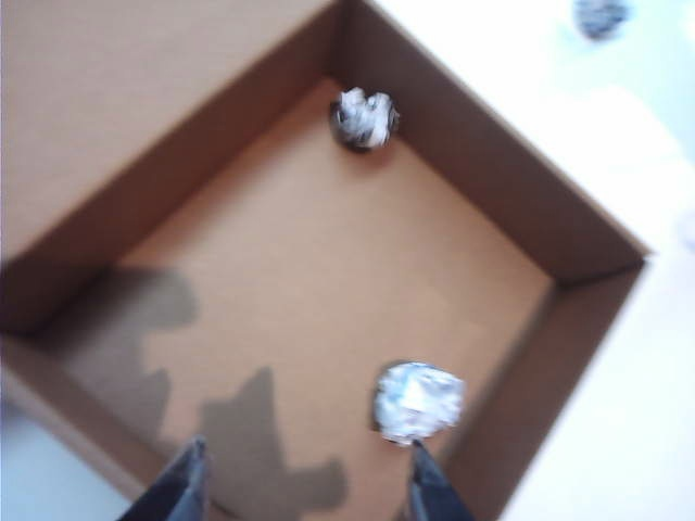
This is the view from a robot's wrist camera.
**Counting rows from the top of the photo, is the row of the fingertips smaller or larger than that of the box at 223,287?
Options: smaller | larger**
larger

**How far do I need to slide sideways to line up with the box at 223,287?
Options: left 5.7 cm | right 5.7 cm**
left 5.7 cm

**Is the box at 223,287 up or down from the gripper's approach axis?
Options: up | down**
down

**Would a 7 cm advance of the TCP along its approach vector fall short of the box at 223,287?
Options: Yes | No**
Yes

